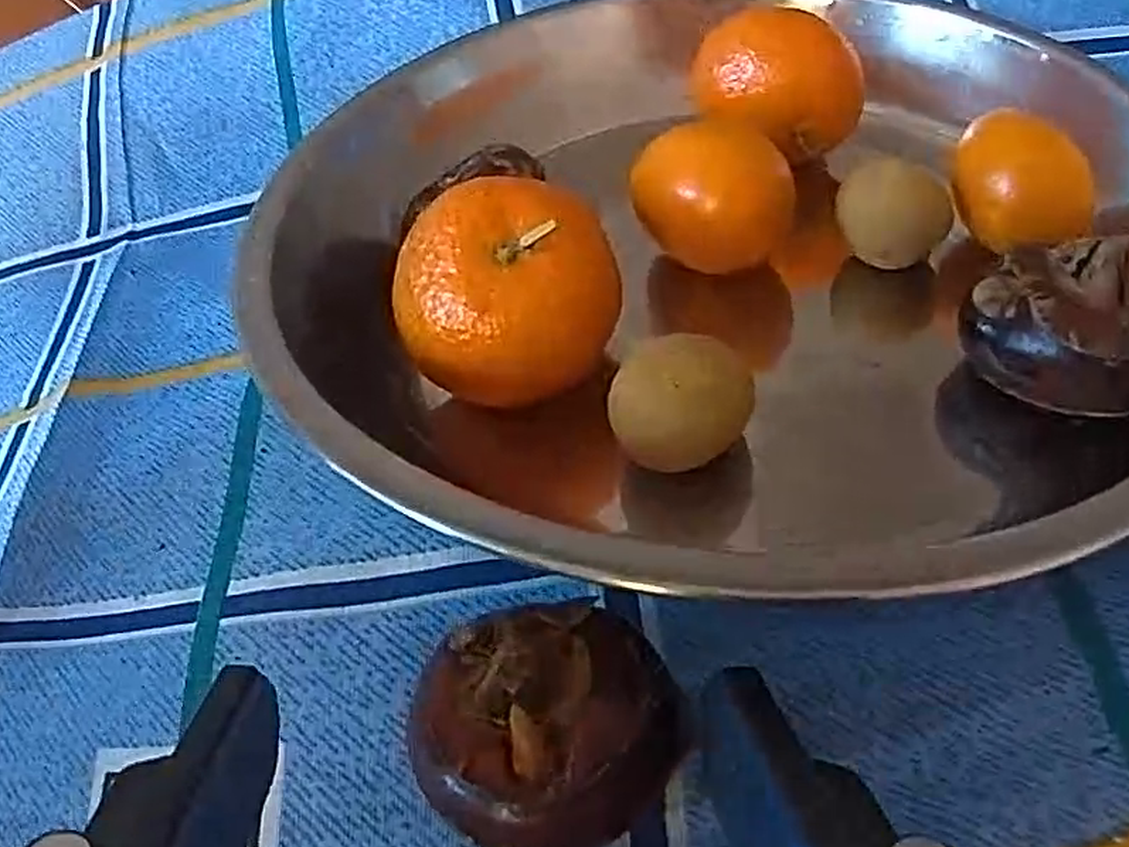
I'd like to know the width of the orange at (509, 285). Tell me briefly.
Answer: Around 44 millimeters, I'd say.
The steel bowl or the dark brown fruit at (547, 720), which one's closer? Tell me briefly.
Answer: The dark brown fruit, by the look of it.
